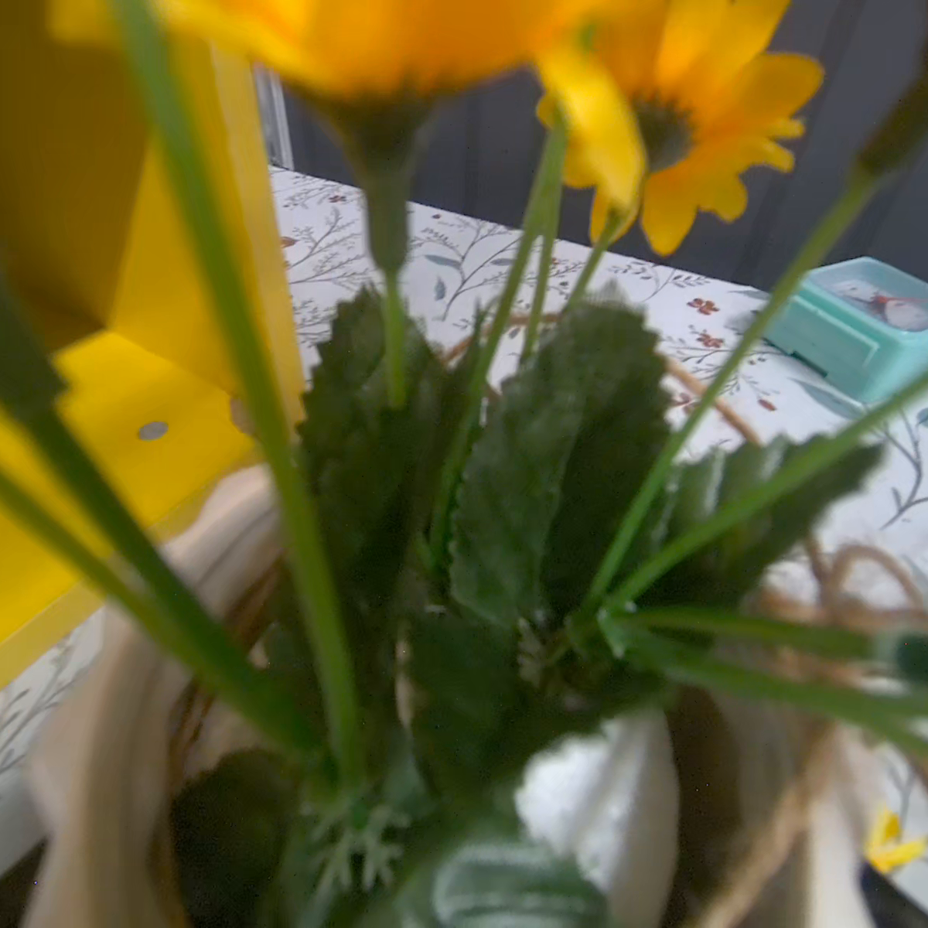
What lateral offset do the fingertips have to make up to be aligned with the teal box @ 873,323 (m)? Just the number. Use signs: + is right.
0.183
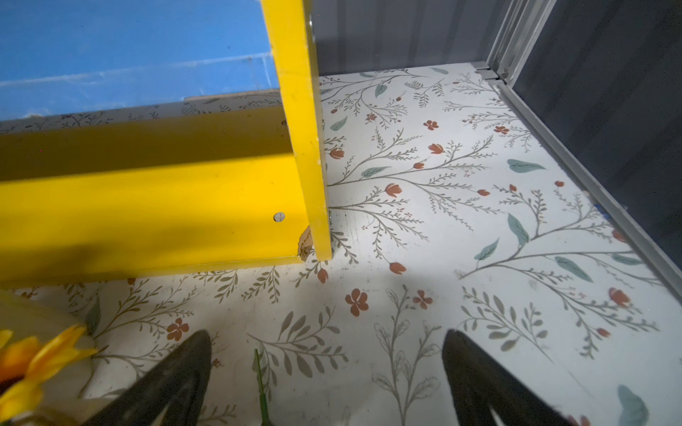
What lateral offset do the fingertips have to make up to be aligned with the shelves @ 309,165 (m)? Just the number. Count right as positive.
-0.011
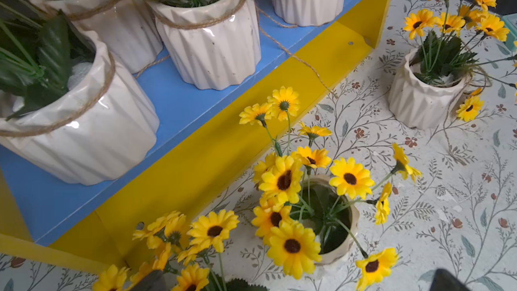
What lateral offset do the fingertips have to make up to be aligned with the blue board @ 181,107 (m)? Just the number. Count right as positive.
-0.111
